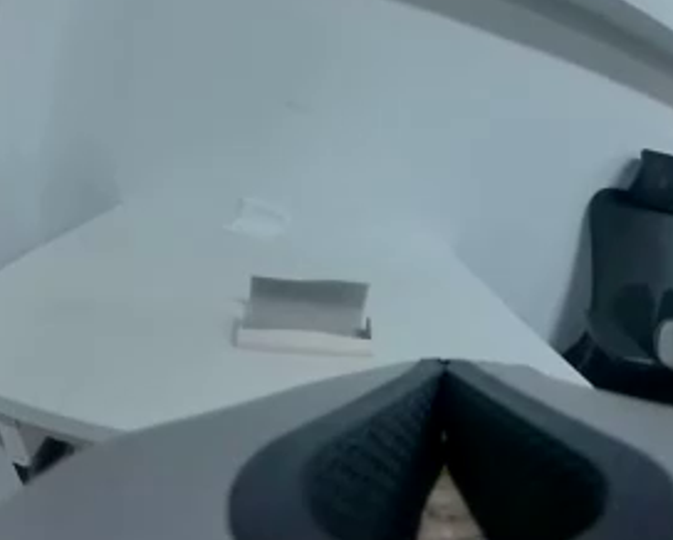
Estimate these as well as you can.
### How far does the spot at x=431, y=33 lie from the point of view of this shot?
roughly 69.0 centimetres

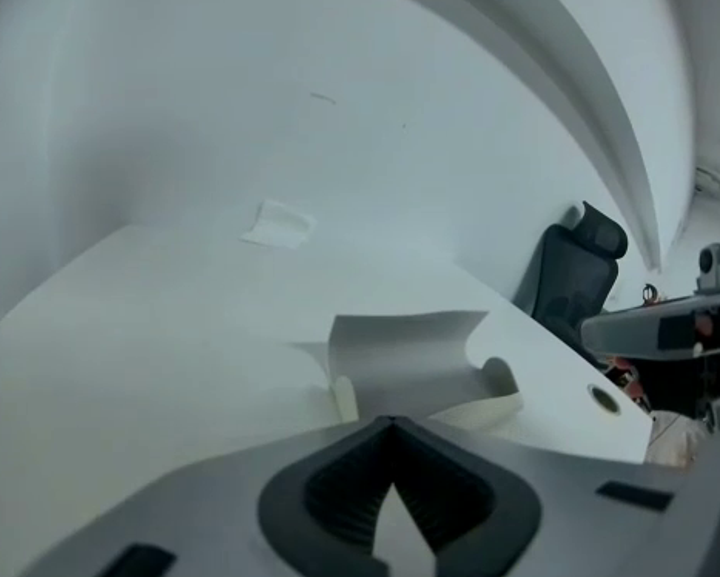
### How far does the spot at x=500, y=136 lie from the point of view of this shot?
roughly 48.2 centimetres

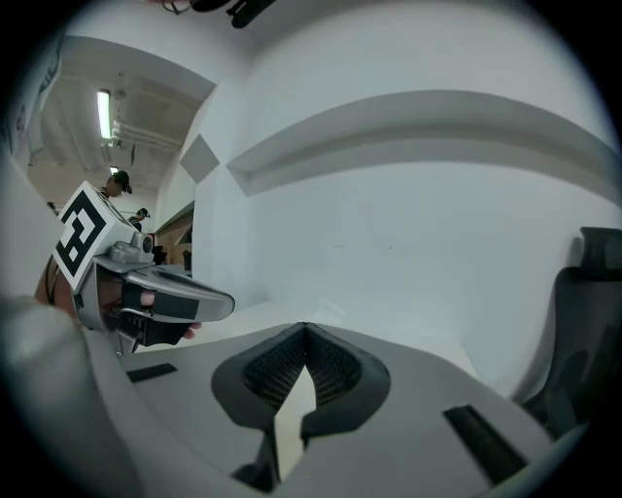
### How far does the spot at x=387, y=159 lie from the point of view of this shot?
roughly 41.5 centimetres

